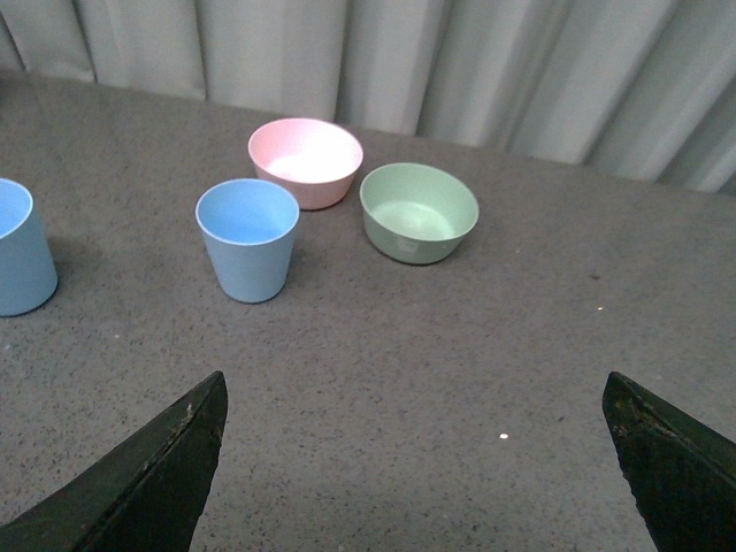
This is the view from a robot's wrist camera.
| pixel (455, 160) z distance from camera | 60.5 centimeters |
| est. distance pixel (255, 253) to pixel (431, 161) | 33.5 centimeters |
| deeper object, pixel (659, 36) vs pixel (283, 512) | pixel (659, 36) |
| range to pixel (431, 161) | 59.3 centimeters |
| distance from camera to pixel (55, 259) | 39.1 centimeters |
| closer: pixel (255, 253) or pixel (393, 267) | pixel (255, 253) |
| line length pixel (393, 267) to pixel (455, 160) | 23.4 centimeters |
